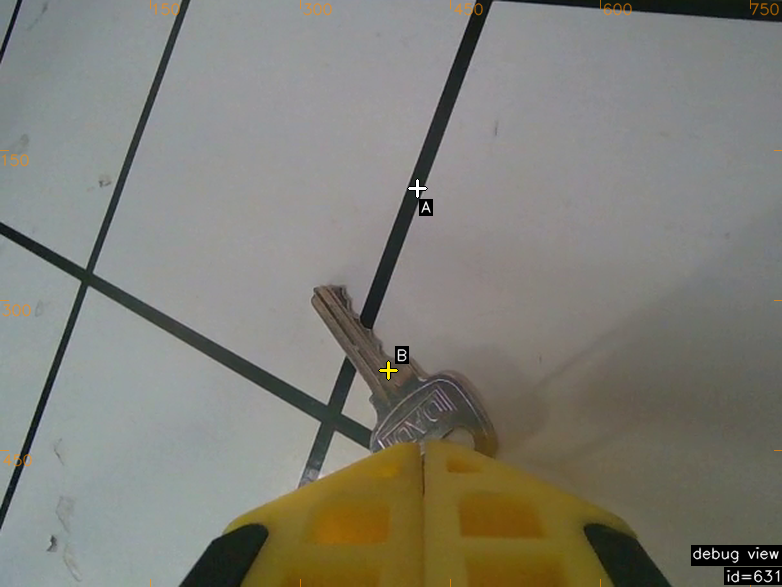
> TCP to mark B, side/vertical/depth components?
I'd say 0.7 centimetres left, 0.7 centimetres up and 2.1 centimetres forward.
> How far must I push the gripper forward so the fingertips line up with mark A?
Roughly 4.1 centimetres.
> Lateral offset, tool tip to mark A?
For mark A: 0.1 centimetres left.
